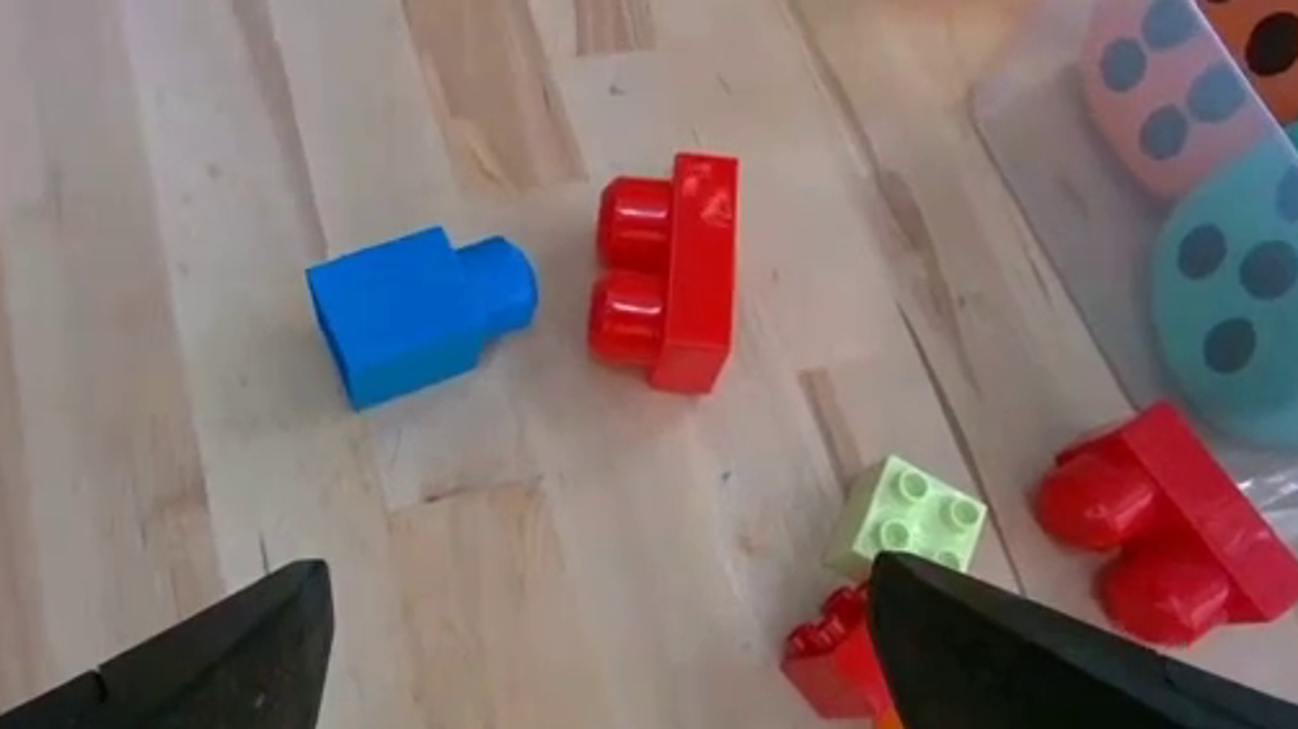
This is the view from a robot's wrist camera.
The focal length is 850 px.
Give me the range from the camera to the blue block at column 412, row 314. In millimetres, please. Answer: 217mm
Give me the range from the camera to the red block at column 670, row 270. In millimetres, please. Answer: 232mm
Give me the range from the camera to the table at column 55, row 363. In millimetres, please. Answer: 232mm
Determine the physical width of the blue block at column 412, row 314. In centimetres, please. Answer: 4.1cm
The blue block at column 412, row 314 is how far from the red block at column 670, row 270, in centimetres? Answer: 7.2cm
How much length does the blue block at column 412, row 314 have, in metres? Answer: 0.060m
